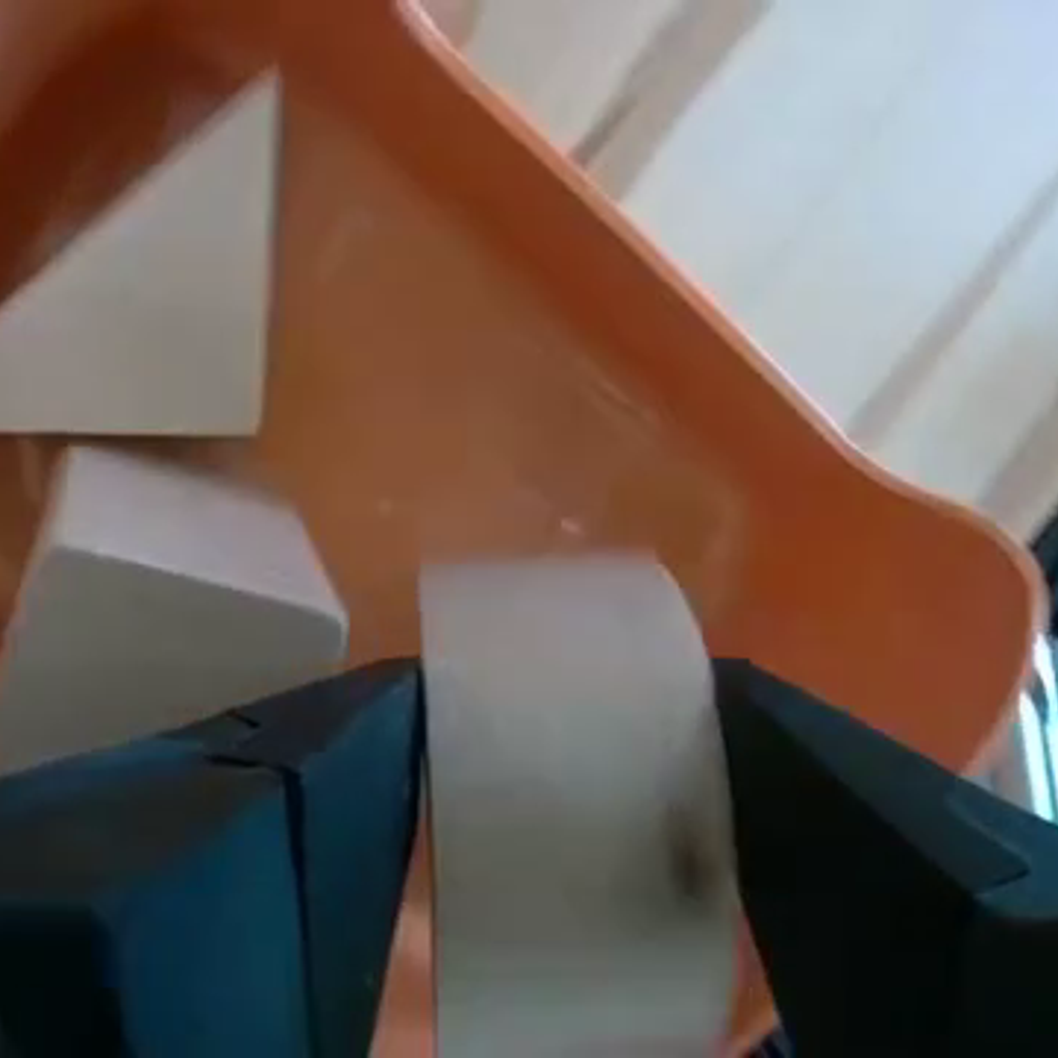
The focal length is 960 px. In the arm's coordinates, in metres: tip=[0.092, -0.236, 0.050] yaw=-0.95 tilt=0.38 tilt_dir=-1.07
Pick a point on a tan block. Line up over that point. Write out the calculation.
Tan block: pixel (562, 771)
Where the gripper would land: (564, 704)
Offset right in the image ≈ -0.008 m
Offset up in the image ≈ 0.003 m
Image right, in the arm's axes = (cos(yaw), sin(yaw)) = (cos(-0.95), sin(-0.95)) = (0.582, -0.813)
Image up, in the arm's axes = (-sin(yaw), cos(yaw)) = (0.813, 0.582)
Move = offset right × image right + offset up × image up = -0.008 × (0.582, -0.813) + 0.003 × (0.813, 0.582) = (-0.002, 0.008) m
New position = tip + move = (0.092, -0.236) + (-0.002, 0.008) = (0.090, -0.228) m
Distance to move = √((-0.002)² + 0.008²) = 0.008 m
Lined up before moving (within 0.02 m)? 0.008 < 0.02, so yes
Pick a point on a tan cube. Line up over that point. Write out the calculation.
Tan cube: pixel (163, 615)
Where the gripper would land: (564, 704)
Offset right in the image ≈ -0.041 m
Offset up in the image ≈ 0.013 m
Image right, in the arm's axes = (cos(yaw), sin(yaw)) = (cos(-0.95), sin(-0.95)) = (0.582, -0.813)
Image up, in the arm's axes = (-sin(yaw), cos(yaw)) = (0.813, 0.582)
Move = offset right × image right + offset up × image up = -0.041 × (0.582, -0.813) + 0.013 × (0.813, 0.582) = (-0.013, 0.041) m
New position = tip + move = (0.092, -0.236) + (-0.013, 0.041) = (0.079, -0.195) m
Distance to move = √((-0.013)² + 0.041²) = 0.043 m
Lined up before moving (within 0.02 m)? 0.043 ≥ 0.02, so no
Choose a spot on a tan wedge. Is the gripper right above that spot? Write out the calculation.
Tan wedge: pixel (116, 295)
Where the gripper would land: (564, 704)
Offset right in the image ≈ -0.041 m
Offset up in the image ≈ 0.040 m
Image right, in the arm's axes = (cos(yaw), sin(yaw)) = (cos(-0.95), sin(-0.95)) = (0.582, -0.813)
Image up, in the arm's axes = (-sin(yaw), cos(yaw)) = (0.813, 0.582)
Move = offset right × image right + offset up × image up = -0.041 × (0.582, -0.813) + 0.040 × (0.813, 0.582) = (0.009, 0.057) m
New position = tip + move = (0.092, -0.236) + (0.009, 0.057) = (0.101, -0.179) m
Distance to move = √(0.009² + 0.057²) = 0.058 m
Lined up (within 0.02 m)? 0.058 ≥ 0.02, so no
